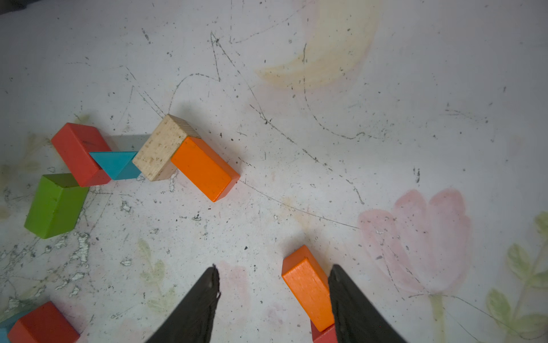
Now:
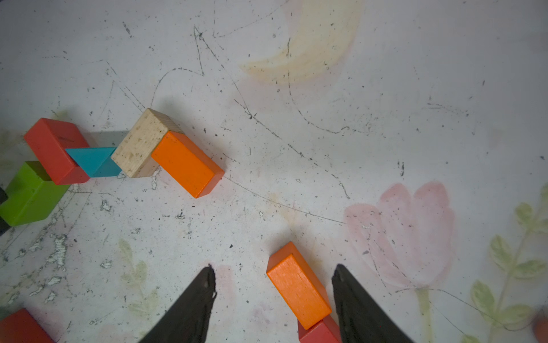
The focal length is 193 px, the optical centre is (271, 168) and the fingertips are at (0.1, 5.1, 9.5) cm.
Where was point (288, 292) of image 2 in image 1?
[303, 294]
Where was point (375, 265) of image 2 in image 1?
[388, 271]
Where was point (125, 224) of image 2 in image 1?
[144, 225]
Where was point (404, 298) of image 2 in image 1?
[417, 303]
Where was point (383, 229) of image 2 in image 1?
[397, 234]
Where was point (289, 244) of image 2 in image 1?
[303, 248]
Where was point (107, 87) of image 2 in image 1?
[127, 92]
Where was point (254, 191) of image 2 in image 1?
[269, 195]
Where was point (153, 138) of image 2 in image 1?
[173, 143]
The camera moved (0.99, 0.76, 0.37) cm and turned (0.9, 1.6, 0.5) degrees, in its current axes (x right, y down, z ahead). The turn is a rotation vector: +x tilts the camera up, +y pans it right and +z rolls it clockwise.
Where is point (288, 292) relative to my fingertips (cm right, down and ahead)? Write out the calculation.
Match in image 1: (303, 294)
Lens distortion: small
With the camera's turn undone = (303, 294) rotated by (-0.9, -1.6, -0.5) degrees = (299, 298)
Shift in x = 299 - 288 = 11 px
Pixels from centre = 299 - 271 = 28 px
Depth = (focal length * move right - pixels from centre * move ahead) / shift = (193 * 0.99 - 28 * 0.37) / 11 = (191.07 - 10.36) / 11 = 180.71 / 11 = 16.4 cm
Right of the camera ~ 1.5 cm
Down from the camera ~ 9.7 cm
From the fingertips = (right, down, depth) - fingertips = (1.5, 9.7, 16.4) - (0.1, 5.1, 9.5) = (1.4, 4.6, 6.9) cm
Between the fingers? no
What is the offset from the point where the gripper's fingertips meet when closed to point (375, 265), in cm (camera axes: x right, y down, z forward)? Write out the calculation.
Match in image 1: (388, 271)
Lens distortion: small
With the camera's turn undone = (388, 271) rotated by (-0.9, -1.6, -0.5) degrees = (383, 272)
Shift in x = 383 - 375 = 8 px, too small to triangulate
Estimated depth ~ 19.5 cm
Right of the camera ~ 10.6 cm
Down from the camera ~ 9.2 cm
From the fingertips = (right, down, depth) - fingertips = (10.6, 9.2, 19.5) - (0.1, 5.1, 9.5) = (10.5, 4.1, 10.0) cm
Between the fingers? no
